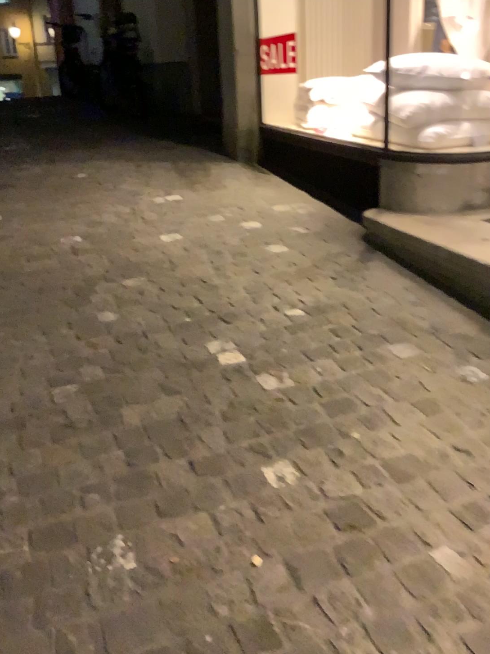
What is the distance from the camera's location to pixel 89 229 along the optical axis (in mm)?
3971

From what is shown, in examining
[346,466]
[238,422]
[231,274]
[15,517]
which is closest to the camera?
[15,517]

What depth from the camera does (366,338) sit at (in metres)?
2.62

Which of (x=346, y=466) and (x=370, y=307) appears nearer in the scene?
(x=346, y=466)

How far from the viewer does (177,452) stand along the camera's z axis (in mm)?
2052

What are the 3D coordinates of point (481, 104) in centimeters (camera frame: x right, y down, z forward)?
(119, -112, 357)

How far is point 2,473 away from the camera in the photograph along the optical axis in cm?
200

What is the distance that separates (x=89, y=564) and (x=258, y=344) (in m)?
1.12

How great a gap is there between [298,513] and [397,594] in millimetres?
332

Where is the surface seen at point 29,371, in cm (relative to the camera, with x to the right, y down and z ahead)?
(-74, 15, 250)

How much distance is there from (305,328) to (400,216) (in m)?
1.17

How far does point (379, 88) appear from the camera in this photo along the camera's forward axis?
404cm

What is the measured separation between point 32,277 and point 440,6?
9.47ft

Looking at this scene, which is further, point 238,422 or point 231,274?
point 231,274

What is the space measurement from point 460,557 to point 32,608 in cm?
94

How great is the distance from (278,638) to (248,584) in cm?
16

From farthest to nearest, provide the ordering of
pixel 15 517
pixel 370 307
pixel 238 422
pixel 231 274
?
pixel 231 274, pixel 370 307, pixel 238 422, pixel 15 517

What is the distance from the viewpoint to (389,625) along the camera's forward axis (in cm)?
148

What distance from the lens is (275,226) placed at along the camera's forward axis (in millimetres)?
3908

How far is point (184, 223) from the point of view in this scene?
4020 mm

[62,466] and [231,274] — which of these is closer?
[62,466]

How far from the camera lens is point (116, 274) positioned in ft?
10.9

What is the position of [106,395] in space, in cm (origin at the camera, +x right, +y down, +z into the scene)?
(-44, 22, 234)
